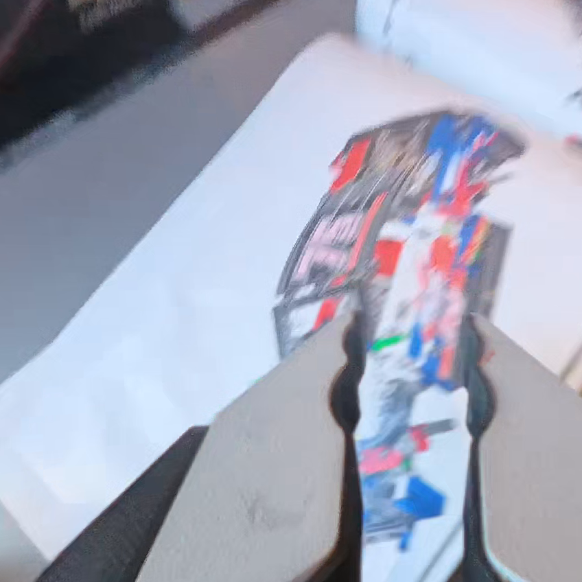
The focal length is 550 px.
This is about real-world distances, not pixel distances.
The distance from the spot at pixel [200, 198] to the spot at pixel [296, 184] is 48 mm.
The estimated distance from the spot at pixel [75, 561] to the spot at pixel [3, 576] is 193 mm.
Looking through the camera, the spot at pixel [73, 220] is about 320 mm away.
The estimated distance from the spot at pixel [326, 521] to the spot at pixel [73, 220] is 276 mm.
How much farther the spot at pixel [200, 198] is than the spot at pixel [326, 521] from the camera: 199 mm.
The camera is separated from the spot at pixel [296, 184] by 250 mm.
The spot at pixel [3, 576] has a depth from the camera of 231 mm.
